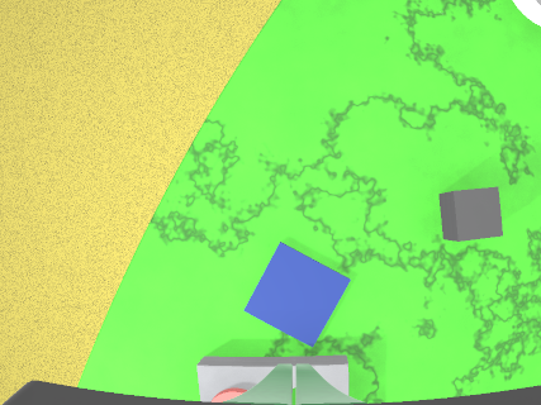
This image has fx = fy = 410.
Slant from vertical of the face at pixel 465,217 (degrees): 90
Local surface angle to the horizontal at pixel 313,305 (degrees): 0
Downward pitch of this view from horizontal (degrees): 83
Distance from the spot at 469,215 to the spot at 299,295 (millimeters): 151
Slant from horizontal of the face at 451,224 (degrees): 89
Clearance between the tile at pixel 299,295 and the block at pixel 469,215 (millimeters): 87
